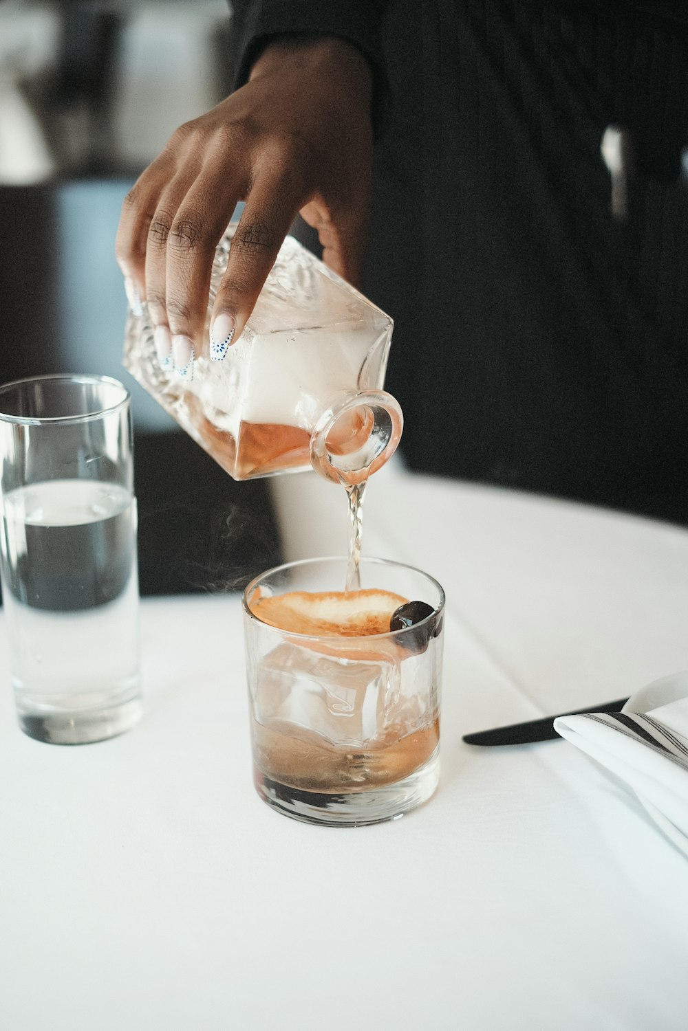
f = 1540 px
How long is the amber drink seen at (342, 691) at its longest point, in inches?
4.3 in.
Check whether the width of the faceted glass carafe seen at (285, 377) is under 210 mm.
Yes.
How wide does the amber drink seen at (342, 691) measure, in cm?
7.8 cm.
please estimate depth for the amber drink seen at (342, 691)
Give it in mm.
613 mm.
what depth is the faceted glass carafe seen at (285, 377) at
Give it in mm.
654 mm.
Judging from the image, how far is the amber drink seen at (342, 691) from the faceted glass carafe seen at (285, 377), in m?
0.137 m.
